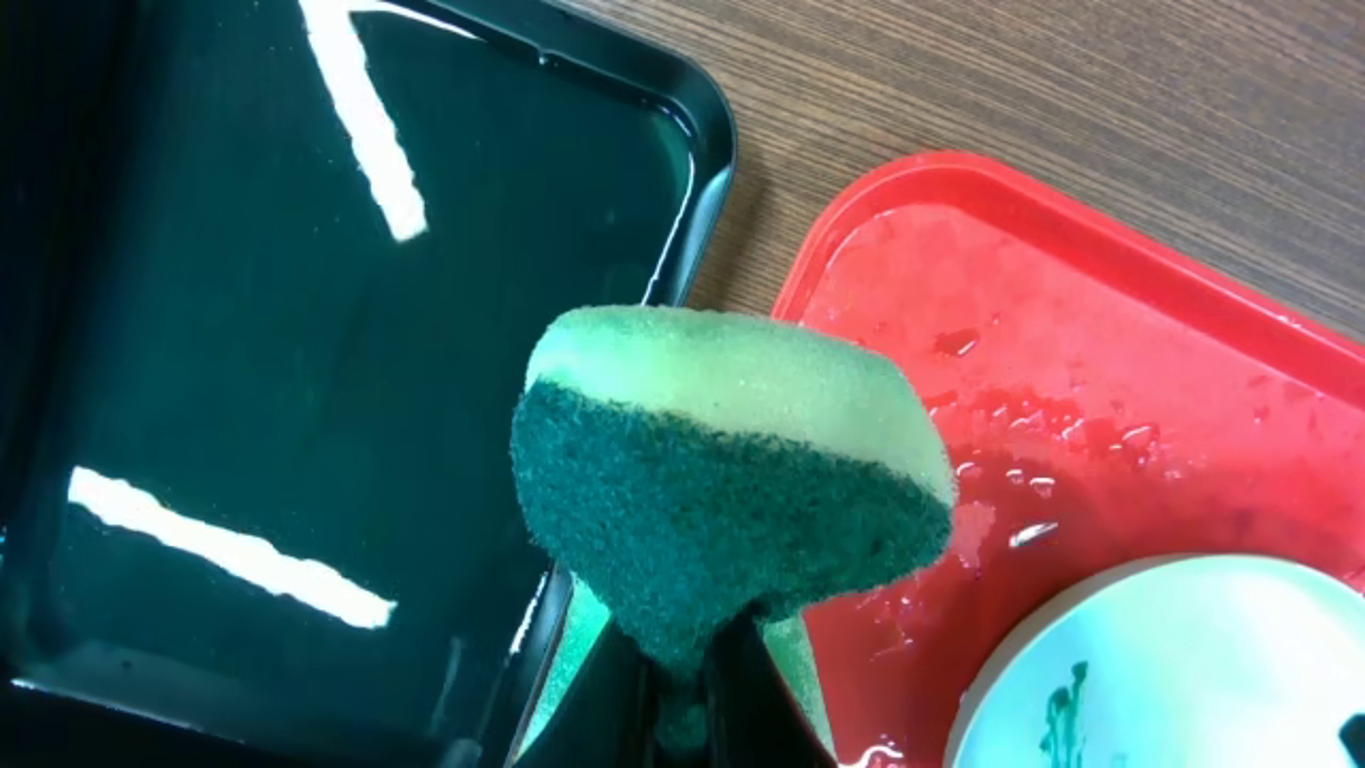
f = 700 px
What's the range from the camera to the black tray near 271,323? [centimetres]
21.9 centimetres
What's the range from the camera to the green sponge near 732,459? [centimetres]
7.3 centimetres
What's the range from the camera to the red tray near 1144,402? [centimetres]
24.6 centimetres
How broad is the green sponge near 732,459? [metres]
0.049 metres
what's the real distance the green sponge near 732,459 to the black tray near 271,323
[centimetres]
20.2 centimetres
